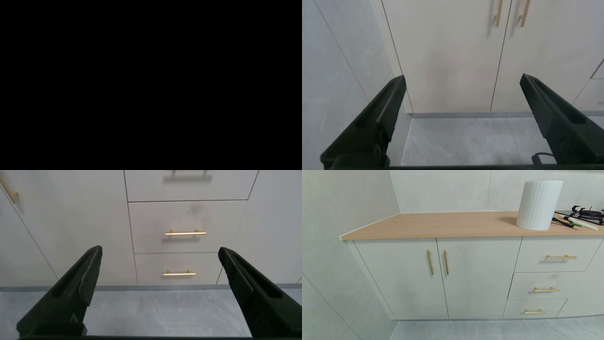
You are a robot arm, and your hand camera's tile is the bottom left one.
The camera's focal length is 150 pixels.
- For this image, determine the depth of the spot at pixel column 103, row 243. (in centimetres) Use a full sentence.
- The spot at pixel column 103, row 243 sits 64.0 cm from the camera.
